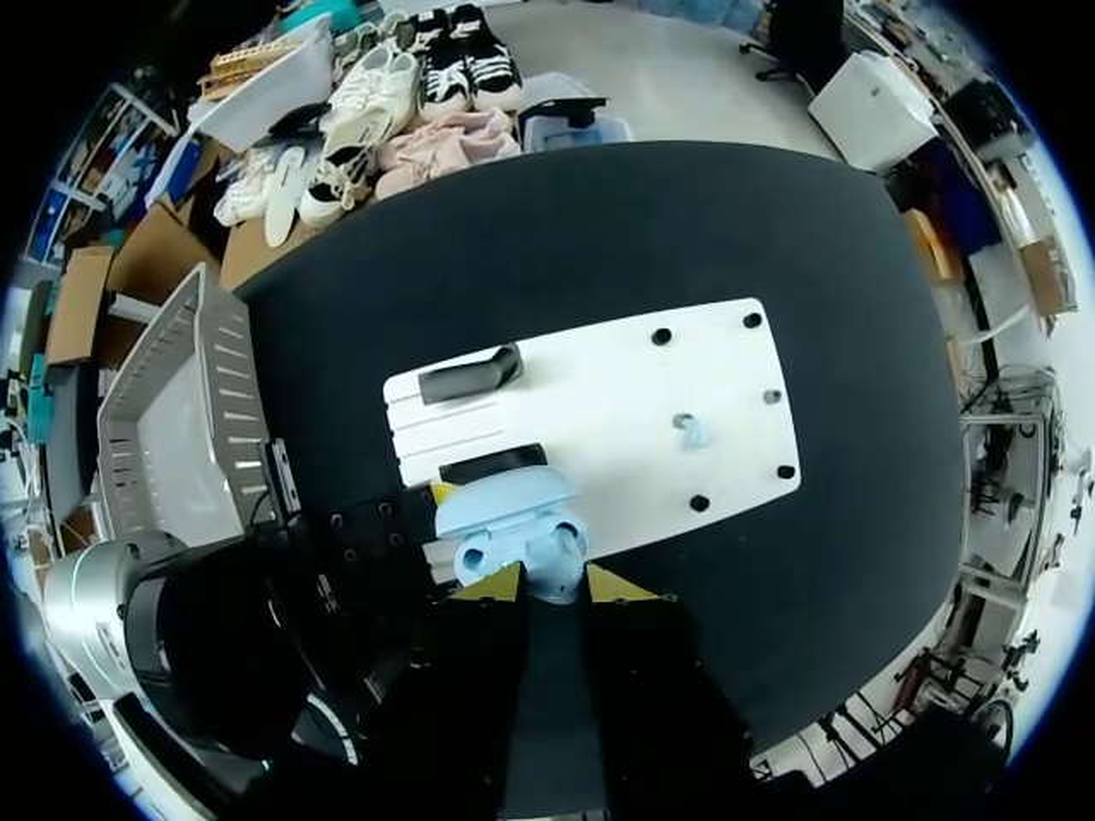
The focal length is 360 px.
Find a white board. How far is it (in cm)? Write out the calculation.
Position in the image: (599, 394)
Edge pixels: (573, 331), (620, 552)
Apparent span = √((620 - 573)² + (552 - 331)²) = 226 px
True span ≈ 15.8 cm
Depth = focal length × true span / apparent span = 360 × 15.8 / 226 = 25.2 cm
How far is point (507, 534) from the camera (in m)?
0.106
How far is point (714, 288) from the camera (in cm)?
25.2
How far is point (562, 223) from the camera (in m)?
0.250
